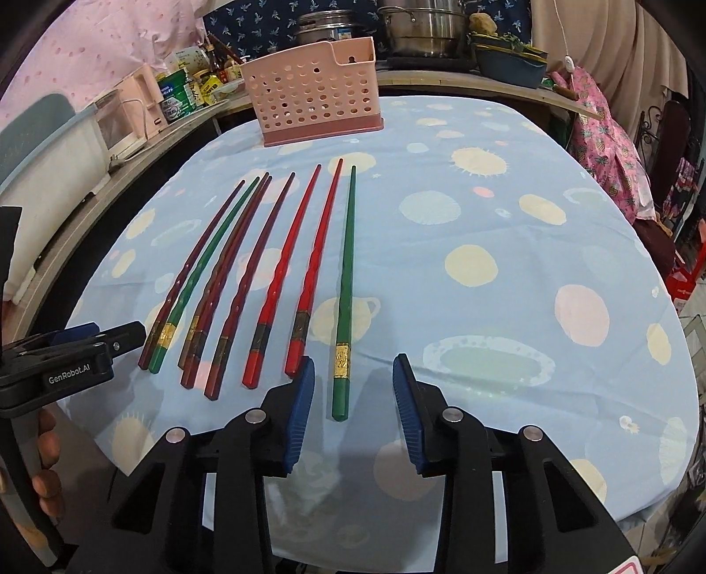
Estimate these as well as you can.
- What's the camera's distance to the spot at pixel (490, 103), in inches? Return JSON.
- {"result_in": 16.5}
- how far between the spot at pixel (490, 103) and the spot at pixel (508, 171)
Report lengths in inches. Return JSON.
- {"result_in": 14.1}
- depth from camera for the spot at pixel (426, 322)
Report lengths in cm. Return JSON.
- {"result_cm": 14.8}
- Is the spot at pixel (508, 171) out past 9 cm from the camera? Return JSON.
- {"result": true}
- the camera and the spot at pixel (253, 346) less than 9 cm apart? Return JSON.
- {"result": false}
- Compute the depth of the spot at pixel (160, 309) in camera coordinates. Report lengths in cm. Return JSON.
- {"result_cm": 18.9}
